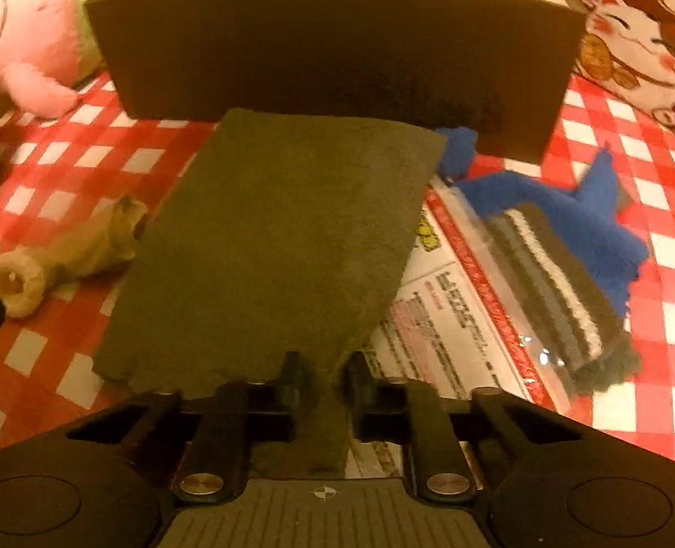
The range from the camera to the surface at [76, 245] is 22.0 centimeters.
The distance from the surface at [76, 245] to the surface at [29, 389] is 9.2 centimeters.
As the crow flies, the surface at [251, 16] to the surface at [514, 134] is 18.3 centimeters.
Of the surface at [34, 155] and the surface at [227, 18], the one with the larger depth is the surface at [34, 155].
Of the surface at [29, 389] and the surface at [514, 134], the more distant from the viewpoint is the surface at [514, 134].
